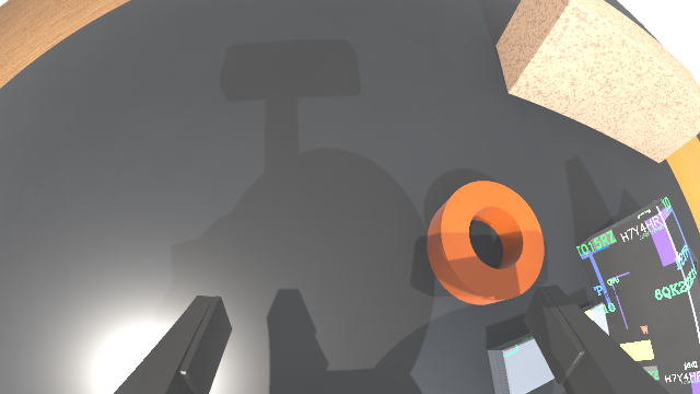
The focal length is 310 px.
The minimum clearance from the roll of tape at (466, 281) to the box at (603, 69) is 4.1 inches.
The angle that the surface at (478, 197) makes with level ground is 0 deg.
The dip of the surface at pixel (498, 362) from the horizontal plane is 90 deg.
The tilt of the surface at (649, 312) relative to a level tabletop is 90 deg.
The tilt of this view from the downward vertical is 26 deg.
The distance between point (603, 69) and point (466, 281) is 7.5 inches.
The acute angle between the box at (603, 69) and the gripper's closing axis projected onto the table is 10 deg.
